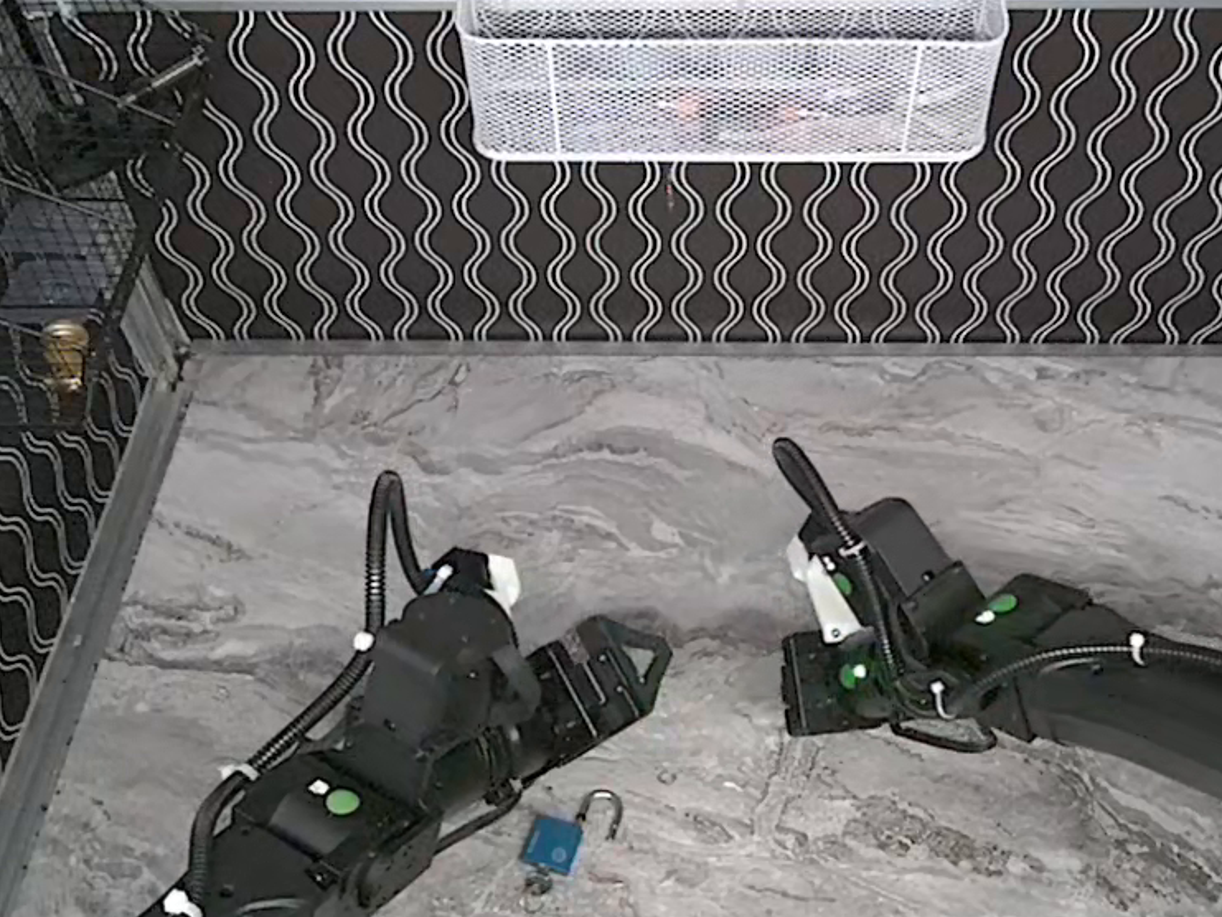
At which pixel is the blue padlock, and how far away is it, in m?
(553, 845), 0.902 m
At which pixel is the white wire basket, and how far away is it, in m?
(889, 66), 0.958 m
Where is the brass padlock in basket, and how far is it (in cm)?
(66, 340), 82.2 cm
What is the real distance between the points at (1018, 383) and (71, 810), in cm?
90.2
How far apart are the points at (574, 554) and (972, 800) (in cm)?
38.8
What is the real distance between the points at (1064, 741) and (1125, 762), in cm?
4.0
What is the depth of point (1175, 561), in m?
1.070
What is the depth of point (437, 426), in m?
1.162
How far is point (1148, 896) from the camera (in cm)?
88.8
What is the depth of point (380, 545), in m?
0.619
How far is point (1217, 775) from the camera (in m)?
0.549
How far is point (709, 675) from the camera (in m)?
1.000
